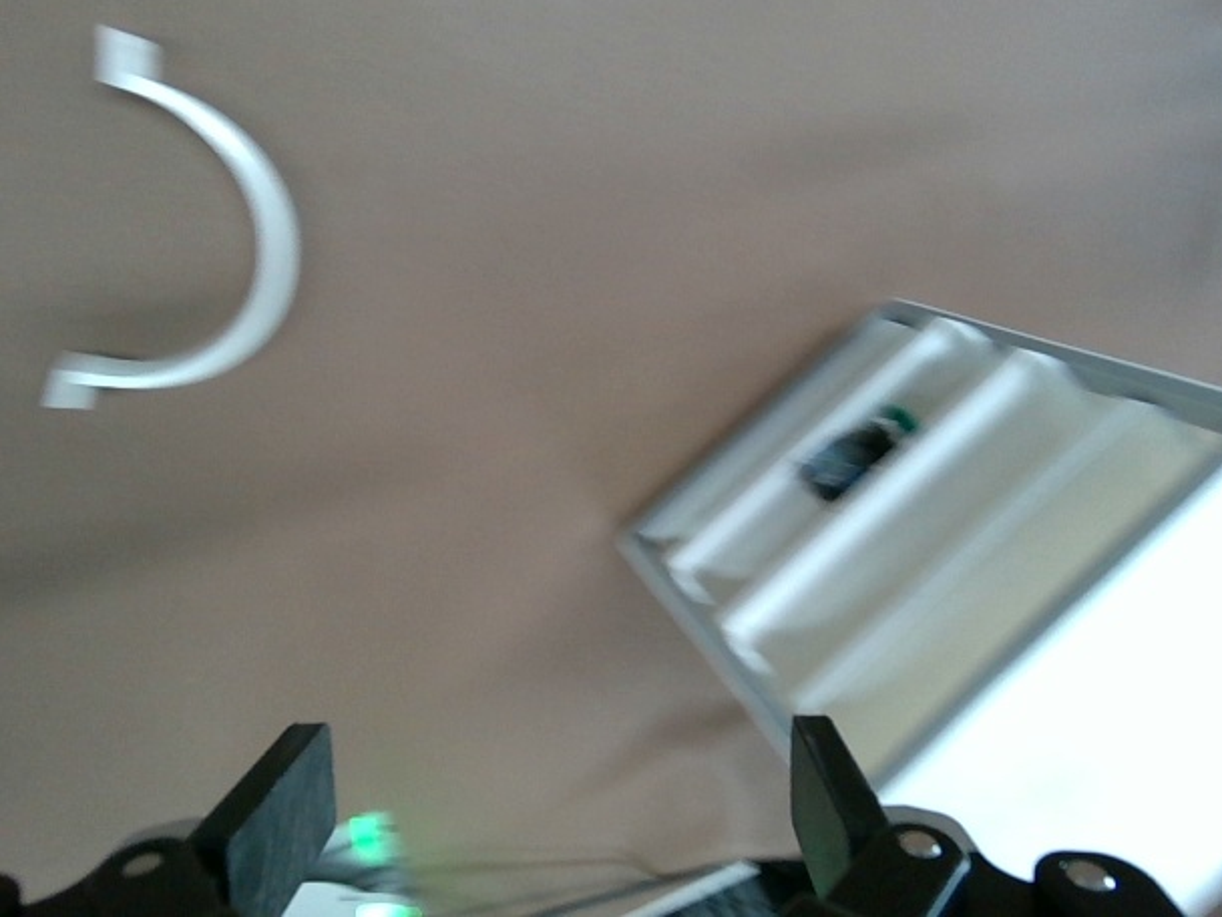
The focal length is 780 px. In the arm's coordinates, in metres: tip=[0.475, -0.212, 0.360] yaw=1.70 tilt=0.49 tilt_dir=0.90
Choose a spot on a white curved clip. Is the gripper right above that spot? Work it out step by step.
White curved clip: pixel (129, 61)
Spot straight below the gripper: (387, 313)
Error right in the image: about -0.108 m
Error up in the image: about 0.143 m
Image right, in the arm's axes = (cos(yaw), sin(yaw)) = (cos(1.70), sin(1.70)) = (-0.129, 0.992)
Image up, in the arm's axes = (-sin(yaw), cos(yaw)) = (-0.992, -0.129)
Move = error right * image right + error up * image up = -0.108 * (-0.129, 0.992) + 0.143 * (-0.992, -0.129) = (-0.128, -0.126) m
Goal = tip + move = (0.475, -0.212) + (-0.128, -0.126) = (0.347, -0.338) m
Length of the move = sqrt((-0.128)^2 + (-0.126)^2) = 0.180 m
Lined up (within 0.02 m)? 0.180 >= 0.02, so no
